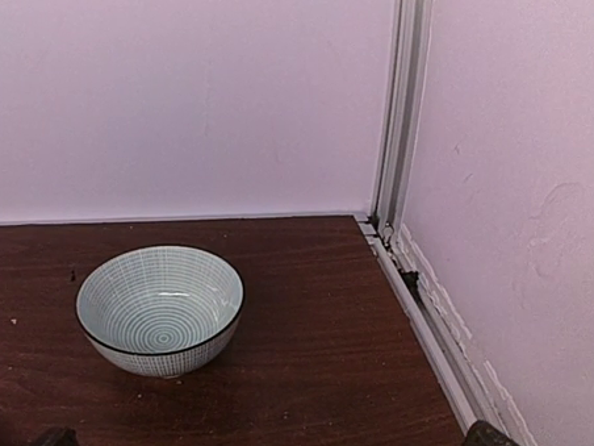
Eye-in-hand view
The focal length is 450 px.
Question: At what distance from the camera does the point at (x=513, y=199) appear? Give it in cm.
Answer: around 31.6 cm

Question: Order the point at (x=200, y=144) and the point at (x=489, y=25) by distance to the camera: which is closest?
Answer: the point at (x=489, y=25)

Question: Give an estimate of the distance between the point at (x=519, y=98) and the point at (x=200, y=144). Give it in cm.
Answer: around 32.1 cm

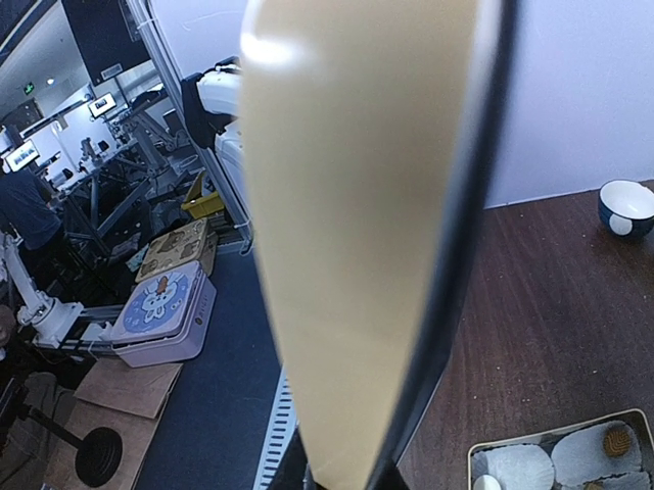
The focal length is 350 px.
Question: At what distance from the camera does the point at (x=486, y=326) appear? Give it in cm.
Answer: around 42.6 cm

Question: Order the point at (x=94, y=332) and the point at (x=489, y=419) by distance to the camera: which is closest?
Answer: the point at (x=489, y=419)

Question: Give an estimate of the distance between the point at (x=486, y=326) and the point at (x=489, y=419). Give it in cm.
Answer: around 13.5 cm

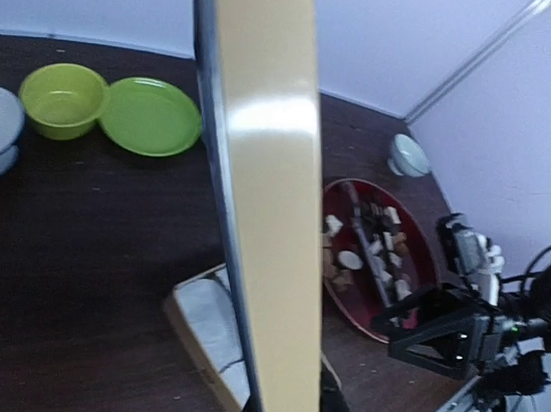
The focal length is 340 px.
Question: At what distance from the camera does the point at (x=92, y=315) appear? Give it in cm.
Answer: around 29.3 cm

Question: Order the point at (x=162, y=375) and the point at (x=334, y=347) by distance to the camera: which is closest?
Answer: the point at (x=162, y=375)

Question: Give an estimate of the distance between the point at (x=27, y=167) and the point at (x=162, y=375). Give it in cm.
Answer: around 27.8 cm

